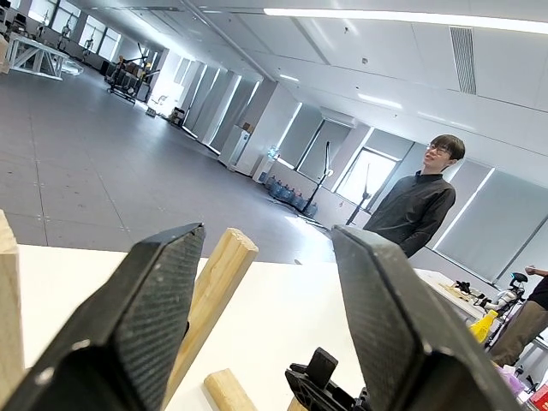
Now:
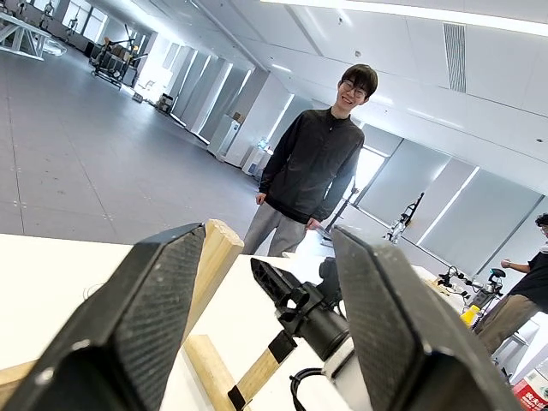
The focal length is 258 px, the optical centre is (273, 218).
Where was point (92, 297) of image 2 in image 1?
on the gripper
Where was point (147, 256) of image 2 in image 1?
on the gripper
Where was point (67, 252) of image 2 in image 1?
[93, 262]
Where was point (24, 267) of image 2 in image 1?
[56, 277]
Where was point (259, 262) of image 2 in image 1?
moved
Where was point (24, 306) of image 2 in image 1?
[57, 312]
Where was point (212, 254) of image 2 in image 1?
[230, 261]
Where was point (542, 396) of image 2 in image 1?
out of view
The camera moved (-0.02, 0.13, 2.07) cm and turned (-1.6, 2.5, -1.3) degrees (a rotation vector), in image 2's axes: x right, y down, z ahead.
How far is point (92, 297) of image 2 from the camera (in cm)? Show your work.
Same point in image 1: it moves with the camera, so can't triangulate
Estimated depth ≈ 5.8 cm
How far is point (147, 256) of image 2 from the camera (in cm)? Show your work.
Same point in image 1: it moves with the camera, so can't triangulate
Estimated depth ≈ 6.7 cm
